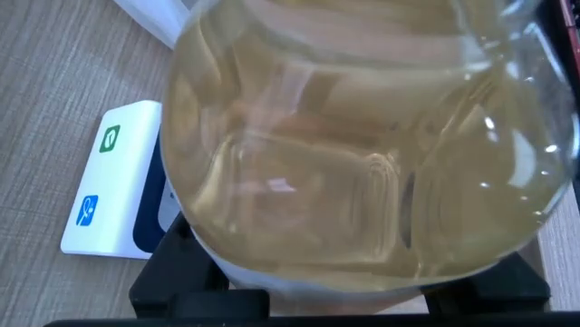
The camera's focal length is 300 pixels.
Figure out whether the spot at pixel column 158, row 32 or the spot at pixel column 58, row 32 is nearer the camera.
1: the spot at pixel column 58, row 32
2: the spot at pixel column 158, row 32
1
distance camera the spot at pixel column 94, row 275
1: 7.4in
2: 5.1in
1
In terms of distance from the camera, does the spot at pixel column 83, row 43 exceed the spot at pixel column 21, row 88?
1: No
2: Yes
2
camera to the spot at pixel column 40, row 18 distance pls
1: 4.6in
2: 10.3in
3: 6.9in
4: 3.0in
3
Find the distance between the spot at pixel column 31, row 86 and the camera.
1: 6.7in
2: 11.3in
1
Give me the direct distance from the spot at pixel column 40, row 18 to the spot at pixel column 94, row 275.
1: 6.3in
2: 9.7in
1
